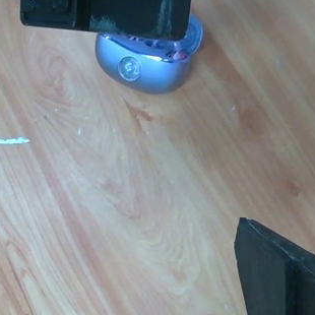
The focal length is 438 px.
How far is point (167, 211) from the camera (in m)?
0.288
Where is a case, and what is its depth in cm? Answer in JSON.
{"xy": [148, 63], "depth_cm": 26.8}
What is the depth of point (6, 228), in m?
0.316
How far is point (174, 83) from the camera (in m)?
0.280
